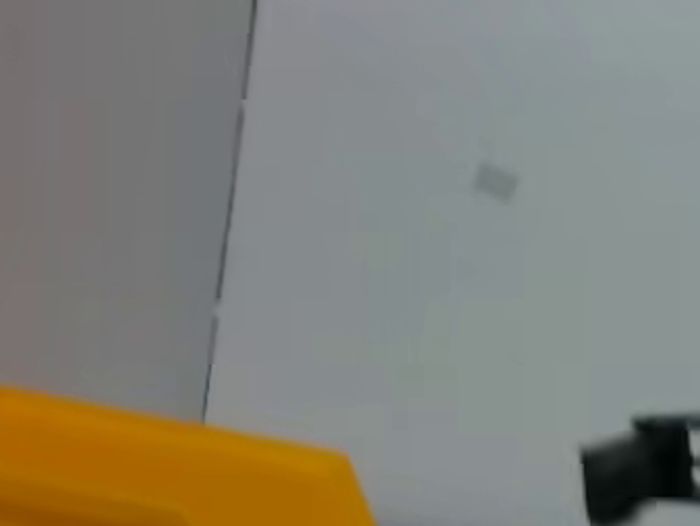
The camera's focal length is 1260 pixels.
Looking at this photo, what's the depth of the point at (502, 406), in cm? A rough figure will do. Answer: 88 centimeters
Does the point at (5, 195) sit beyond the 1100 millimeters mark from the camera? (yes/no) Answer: no
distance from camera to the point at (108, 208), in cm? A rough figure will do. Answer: 80 centimeters
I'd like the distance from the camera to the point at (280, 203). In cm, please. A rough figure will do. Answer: 93 centimeters
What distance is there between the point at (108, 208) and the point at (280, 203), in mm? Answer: 165 millimeters
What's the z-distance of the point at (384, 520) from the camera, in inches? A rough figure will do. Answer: 36 inches
